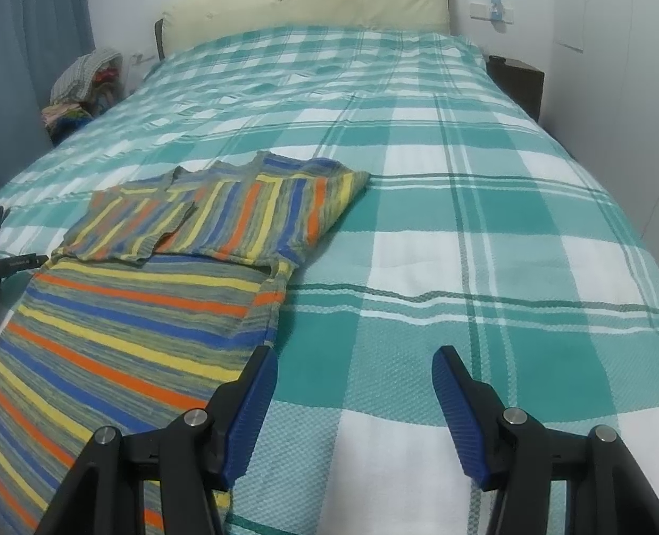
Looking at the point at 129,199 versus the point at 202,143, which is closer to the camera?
the point at 129,199

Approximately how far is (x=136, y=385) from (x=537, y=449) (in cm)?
23.0

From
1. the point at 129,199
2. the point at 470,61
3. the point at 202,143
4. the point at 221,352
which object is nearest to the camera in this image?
the point at 221,352

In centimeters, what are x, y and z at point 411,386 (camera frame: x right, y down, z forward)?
(4.7, 6.9, 17.6)

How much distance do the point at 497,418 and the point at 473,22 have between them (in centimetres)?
193.5

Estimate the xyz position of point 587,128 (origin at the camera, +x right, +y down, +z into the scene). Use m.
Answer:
(1.208, -0.668, 1.086)

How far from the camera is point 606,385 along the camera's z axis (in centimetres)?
14.4

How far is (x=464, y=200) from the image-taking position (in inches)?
11.70

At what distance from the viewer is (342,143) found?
42.0 centimetres

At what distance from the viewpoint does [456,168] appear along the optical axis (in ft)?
1.11

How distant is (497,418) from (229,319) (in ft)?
0.63

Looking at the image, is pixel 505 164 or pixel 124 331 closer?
pixel 124 331

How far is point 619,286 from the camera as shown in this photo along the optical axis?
0.629 feet

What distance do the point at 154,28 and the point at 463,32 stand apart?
1.94 metres

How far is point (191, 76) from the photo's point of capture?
1.28 m

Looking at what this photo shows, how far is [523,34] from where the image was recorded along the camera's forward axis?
1.21m

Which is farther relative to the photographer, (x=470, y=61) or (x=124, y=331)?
(x=470, y=61)

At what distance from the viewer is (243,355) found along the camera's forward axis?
19.9 cm

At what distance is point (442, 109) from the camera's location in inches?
19.31

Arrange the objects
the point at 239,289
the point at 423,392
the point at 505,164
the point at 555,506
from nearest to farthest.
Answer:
the point at 555,506 → the point at 423,392 → the point at 239,289 → the point at 505,164

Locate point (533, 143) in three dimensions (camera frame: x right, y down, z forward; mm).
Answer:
(281, -174, 366)

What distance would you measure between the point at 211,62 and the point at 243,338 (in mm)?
1604

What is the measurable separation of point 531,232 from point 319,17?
1.56m
